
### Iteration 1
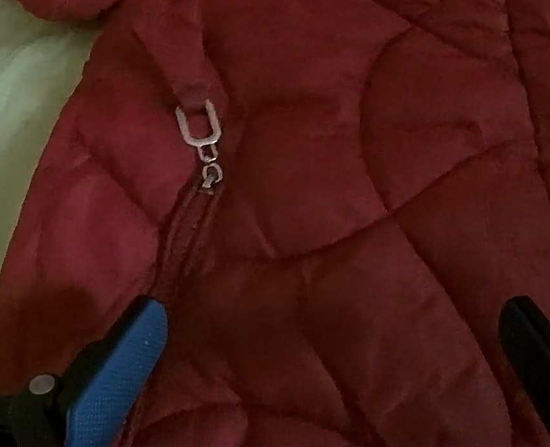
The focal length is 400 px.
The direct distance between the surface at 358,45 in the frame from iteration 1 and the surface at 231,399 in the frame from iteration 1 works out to 16 centimetres.

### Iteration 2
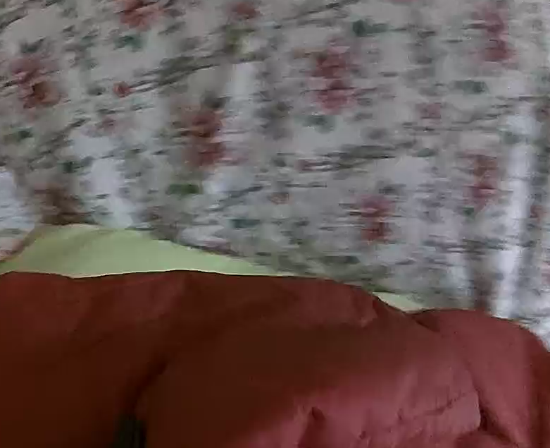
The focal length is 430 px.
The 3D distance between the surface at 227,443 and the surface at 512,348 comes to 29 centimetres.
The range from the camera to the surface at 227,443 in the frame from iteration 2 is 8 centimetres.

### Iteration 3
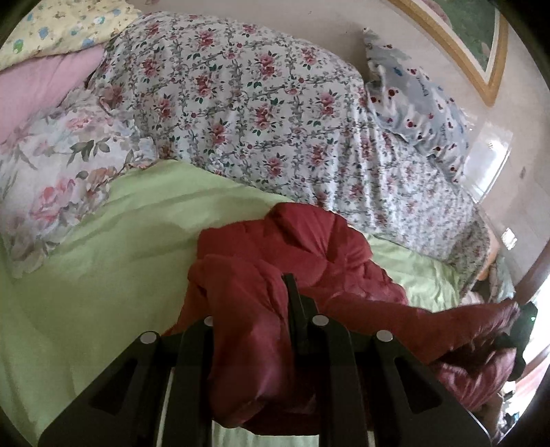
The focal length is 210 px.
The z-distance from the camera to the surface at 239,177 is 49 centimetres.

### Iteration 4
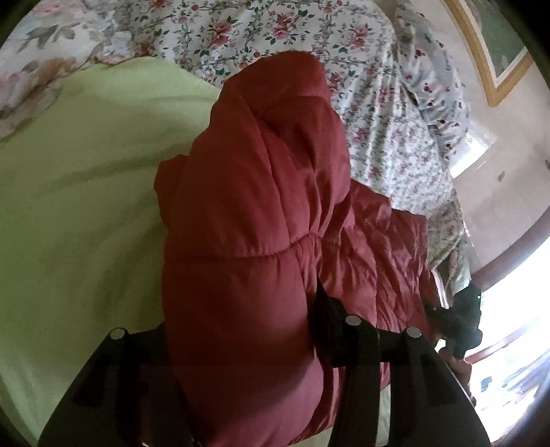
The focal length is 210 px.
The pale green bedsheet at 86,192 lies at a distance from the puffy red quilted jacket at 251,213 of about 17 centimetres.

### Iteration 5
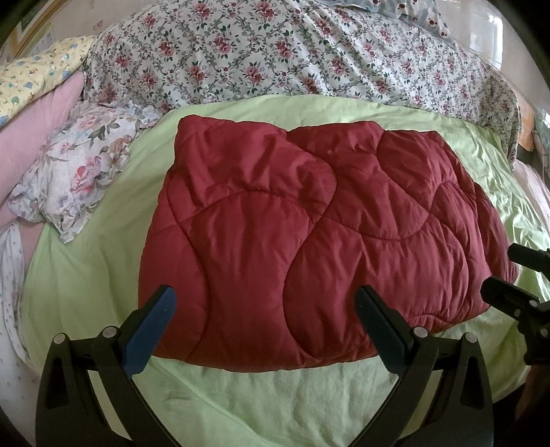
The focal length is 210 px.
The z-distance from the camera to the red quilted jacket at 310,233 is 18 centimetres.
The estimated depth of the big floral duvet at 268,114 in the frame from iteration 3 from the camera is 39 centimetres.
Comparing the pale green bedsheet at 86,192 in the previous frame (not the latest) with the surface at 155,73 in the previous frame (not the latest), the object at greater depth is the surface at 155,73 in the previous frame (not the latest).
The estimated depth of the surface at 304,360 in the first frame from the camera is 13 centimetres.
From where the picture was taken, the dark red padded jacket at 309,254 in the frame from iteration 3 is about 33 centimetres away.
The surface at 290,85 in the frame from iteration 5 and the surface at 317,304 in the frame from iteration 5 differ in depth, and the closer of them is the surface at 317,304 in the frame from iteration 5.
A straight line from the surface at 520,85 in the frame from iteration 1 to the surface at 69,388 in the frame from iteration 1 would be 21 centimetres long.
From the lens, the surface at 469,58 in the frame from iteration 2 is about 28 centimetres away.
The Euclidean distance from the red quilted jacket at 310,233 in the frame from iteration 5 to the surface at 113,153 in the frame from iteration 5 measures 48 centimetres.
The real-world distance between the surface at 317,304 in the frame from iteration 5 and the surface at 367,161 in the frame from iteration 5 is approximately 17 centimetres.
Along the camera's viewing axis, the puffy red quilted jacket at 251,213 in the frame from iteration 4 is 8 centimetres out.
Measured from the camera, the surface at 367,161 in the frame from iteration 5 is 22 centimetres away.
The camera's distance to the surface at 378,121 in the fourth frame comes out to 38 centimetres.
